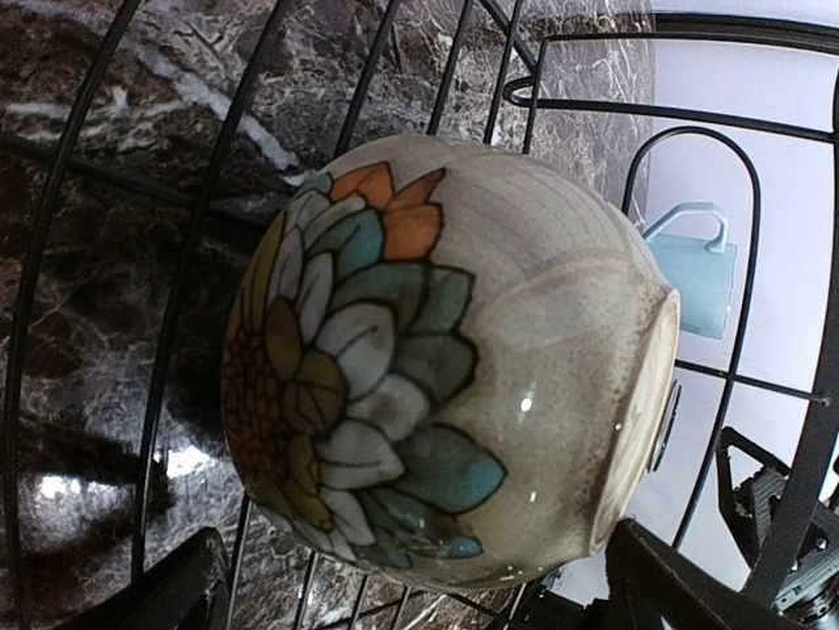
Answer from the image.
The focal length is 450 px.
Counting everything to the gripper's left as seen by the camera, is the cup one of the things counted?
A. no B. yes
A
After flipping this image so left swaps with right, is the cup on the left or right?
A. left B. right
A
